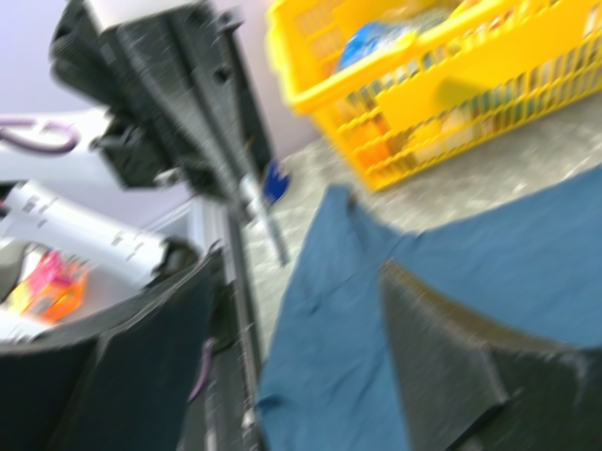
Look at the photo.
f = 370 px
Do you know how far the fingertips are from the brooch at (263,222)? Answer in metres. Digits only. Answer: 0.03
